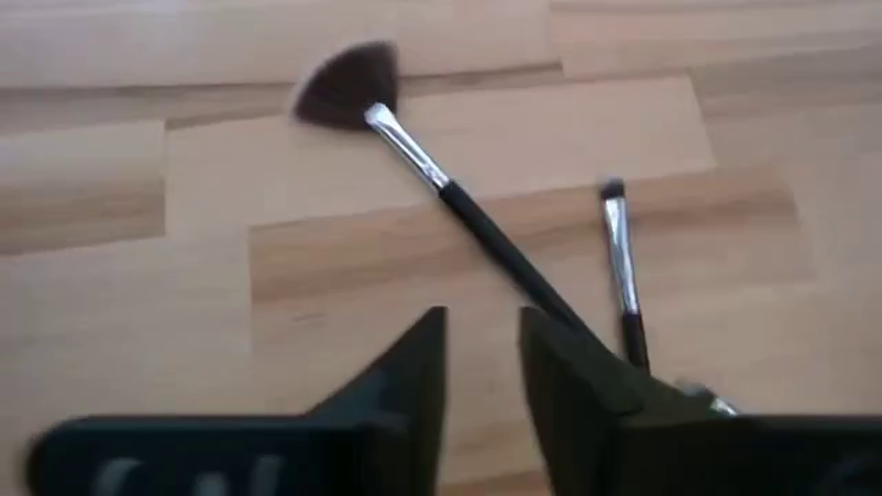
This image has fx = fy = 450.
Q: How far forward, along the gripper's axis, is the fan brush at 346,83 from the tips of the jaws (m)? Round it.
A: 0.08
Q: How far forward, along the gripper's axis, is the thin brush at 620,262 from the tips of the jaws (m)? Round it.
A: 0.05
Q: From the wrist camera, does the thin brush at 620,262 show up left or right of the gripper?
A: right
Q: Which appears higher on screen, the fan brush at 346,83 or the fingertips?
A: the fan brush at 346,83
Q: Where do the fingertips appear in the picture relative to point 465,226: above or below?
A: below
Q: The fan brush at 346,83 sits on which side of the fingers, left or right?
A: left
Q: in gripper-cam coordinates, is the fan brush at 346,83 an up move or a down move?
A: up
